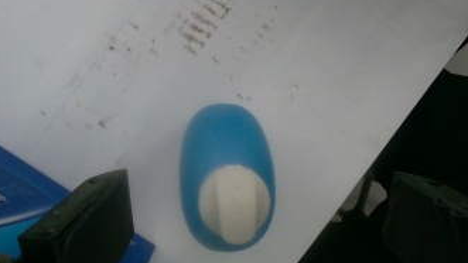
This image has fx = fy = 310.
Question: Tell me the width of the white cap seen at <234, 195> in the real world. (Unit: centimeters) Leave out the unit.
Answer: 3.1

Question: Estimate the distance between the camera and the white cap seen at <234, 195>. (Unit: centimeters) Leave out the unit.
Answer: 13.0

